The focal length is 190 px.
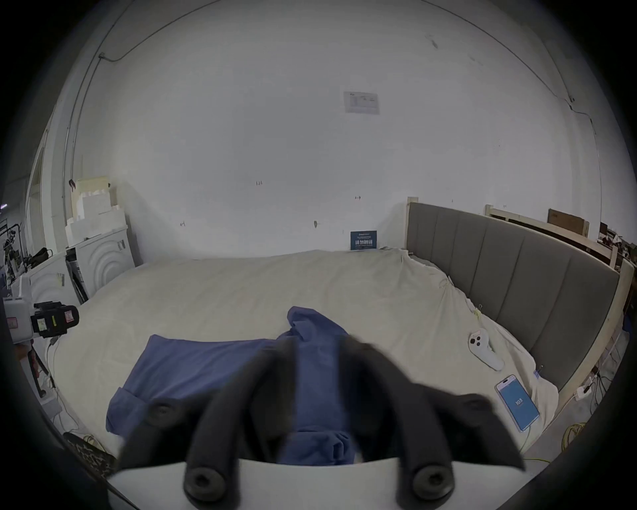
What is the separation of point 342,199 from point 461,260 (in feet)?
2.503

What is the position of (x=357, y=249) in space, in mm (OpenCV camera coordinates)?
(255, -42, 1226)

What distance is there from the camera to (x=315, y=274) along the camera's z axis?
0.849 meters

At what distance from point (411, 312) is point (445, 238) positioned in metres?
0.392

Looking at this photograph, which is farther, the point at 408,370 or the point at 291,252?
the point at 291,252

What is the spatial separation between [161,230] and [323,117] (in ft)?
4.711

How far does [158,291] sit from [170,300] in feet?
0.550

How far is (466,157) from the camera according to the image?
100.2 cm

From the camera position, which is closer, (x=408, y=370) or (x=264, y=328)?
(x=408, y=370)

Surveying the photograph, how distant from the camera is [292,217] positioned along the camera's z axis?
1.153 metres

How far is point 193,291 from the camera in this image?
2.329 ft

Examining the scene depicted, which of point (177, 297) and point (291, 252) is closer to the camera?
point (177, 297)

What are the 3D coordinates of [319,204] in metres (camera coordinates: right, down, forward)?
(0.003, -0.314, 1.131)

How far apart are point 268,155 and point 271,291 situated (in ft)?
2.691

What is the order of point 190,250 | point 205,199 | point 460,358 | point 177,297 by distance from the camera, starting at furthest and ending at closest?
point 190,250 → point 205,199 → point 177,297 → point 460,358

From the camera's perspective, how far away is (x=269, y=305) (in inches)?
24.50

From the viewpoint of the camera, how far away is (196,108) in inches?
34.06

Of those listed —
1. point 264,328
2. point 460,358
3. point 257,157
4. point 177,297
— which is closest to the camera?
point 460,358

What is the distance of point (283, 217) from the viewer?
115.1 centimetres

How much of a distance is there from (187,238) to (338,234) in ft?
3.592

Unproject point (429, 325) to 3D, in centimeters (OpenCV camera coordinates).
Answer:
(31.4, 19.7, 45.2)

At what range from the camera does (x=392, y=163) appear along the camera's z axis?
1.047m

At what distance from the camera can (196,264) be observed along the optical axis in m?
1.043
